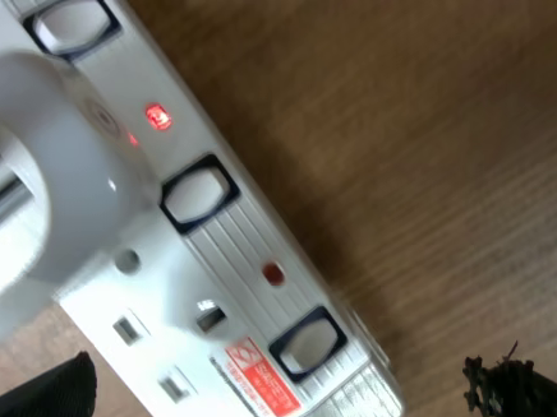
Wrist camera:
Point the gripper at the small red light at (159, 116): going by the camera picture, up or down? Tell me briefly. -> Camera frame says up.
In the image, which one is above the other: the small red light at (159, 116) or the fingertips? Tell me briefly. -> The small red light at (159, 116) appears above the fingertips in the image.
